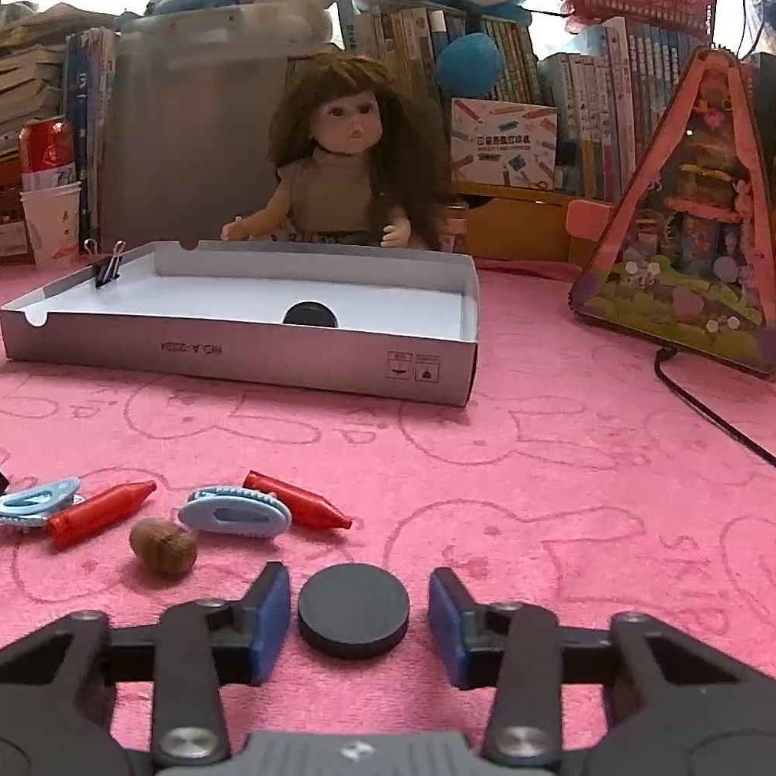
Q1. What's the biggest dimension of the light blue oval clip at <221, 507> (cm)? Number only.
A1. 3.8

